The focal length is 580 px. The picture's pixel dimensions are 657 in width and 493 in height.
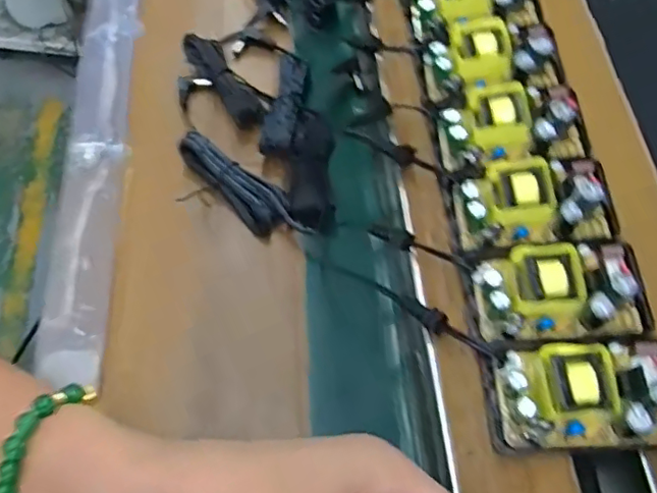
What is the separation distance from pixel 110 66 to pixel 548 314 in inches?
12.28

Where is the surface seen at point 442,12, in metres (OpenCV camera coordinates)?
(0.061, -0.125, 0.311)

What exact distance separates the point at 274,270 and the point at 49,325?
121 millimetres

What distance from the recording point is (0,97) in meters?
1.328

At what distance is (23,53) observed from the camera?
52.88 inches

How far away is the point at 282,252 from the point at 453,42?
14.7 centimetres

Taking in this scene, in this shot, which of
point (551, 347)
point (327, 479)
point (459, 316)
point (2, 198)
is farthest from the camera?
point (2, 198)

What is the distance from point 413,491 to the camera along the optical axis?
195mm

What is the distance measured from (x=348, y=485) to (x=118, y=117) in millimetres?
277

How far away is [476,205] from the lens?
259mm

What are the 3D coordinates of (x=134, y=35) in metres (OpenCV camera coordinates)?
(-0.132, -0.144, 0.391)

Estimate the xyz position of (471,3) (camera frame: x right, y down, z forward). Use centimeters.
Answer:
(7.4, -12.7, 30.4)

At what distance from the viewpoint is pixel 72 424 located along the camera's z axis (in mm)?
195

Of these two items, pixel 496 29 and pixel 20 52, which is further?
pixel 20 52

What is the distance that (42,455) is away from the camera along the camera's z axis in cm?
18.7

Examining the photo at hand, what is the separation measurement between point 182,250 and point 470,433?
0.180m

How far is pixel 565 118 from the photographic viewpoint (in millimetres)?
268

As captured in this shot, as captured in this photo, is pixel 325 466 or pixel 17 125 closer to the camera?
pixel 325 466

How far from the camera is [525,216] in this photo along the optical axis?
255 mm

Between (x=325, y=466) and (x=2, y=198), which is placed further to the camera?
(x=2, y=198)

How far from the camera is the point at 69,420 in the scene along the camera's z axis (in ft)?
0.644

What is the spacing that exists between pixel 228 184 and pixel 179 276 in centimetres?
5.9

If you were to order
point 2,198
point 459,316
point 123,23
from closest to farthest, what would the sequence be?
point 459,316, point 123,23, point 2,198
